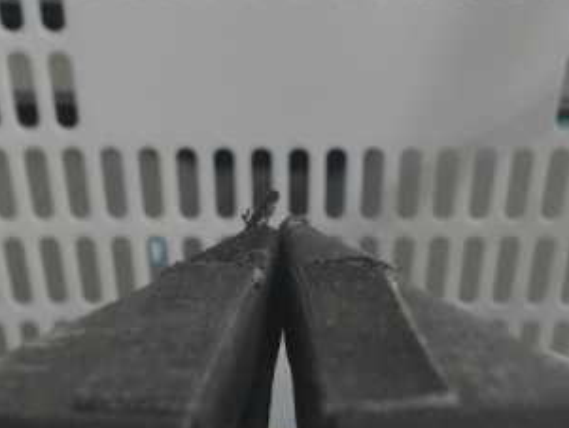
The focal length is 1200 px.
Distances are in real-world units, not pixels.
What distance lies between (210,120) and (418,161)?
93 mm

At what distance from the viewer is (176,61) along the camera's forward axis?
481 mm

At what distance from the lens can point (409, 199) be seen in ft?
1.743

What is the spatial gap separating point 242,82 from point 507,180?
0.125 meters

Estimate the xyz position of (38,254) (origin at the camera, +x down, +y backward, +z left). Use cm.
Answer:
(1.8, -53.2, 10.8)

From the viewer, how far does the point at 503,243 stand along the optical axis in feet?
1.783

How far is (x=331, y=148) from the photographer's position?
20.02 inches

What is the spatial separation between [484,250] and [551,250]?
0.033 m

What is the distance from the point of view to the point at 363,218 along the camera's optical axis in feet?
1.741

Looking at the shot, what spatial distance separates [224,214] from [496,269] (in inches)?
5.02

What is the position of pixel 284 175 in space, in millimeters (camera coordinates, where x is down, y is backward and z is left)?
(-17, -513, 0)

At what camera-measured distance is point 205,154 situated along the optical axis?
1.661 feet

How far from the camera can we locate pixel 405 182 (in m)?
0.529

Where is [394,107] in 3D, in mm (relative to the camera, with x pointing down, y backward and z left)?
(-44, -497, -45)

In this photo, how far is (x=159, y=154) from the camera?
19.96 inches

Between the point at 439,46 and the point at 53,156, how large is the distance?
16.7 cm

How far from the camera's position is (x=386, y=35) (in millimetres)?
477
